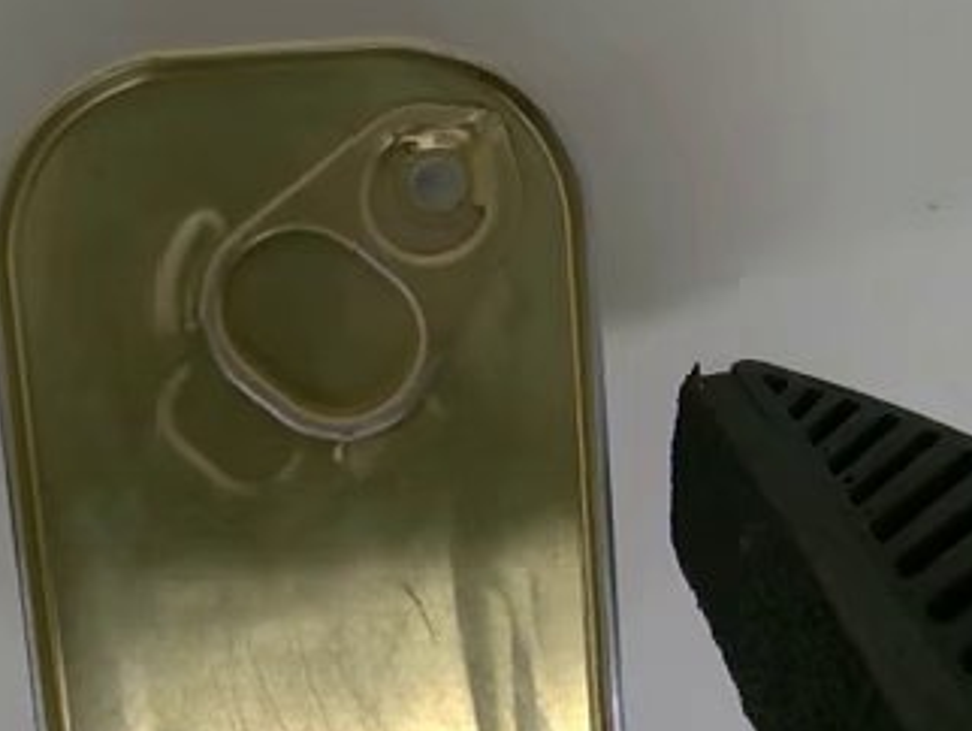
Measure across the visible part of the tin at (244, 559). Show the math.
Physical size: about 5.6 cm
Endpoints: (23, 581), (606, 524)
Size in the image = sqrt((606 - 23)^2 + (581 - 524)^2) = 586 px
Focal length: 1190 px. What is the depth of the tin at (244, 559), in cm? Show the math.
Distance = focal length * physical size / size in the image = 1190 * 5.6 / 586 = 11.4 cm
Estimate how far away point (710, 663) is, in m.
0.16
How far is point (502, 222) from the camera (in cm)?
10.9
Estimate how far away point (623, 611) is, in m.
0.16
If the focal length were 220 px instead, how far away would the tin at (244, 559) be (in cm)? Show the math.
Distance = focal length * physical size / size in the image = 220 * 5.6 / 586 = 2.1 cm
